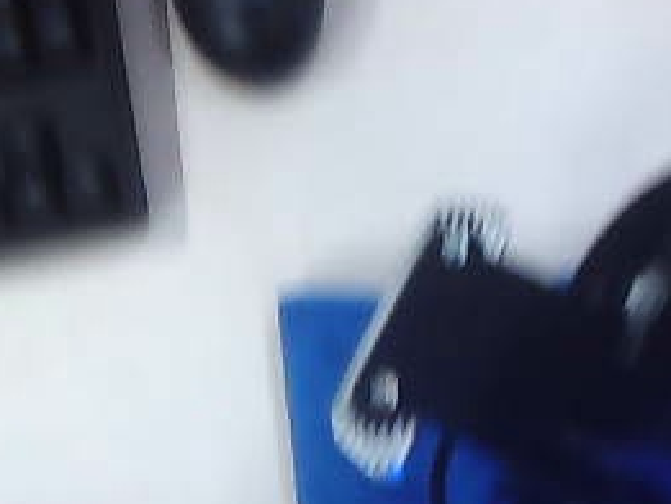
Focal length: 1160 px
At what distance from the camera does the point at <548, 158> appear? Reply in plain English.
Approximately 17.4 inches.

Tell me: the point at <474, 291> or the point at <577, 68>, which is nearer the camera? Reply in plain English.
The point at <474, 291> is nearer the lens.

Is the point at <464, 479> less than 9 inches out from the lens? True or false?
False

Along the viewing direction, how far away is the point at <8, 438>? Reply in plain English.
Somewhere near 17.5 inches.

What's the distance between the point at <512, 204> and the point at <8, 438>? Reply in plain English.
About 8.3 inches apart.

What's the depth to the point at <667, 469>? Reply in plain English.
It's roughly 8.2 inches from the lens.

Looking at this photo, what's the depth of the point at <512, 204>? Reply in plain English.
I'd say 17.3 inches.

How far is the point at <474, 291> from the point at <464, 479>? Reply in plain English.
Close to 4.6 inches.

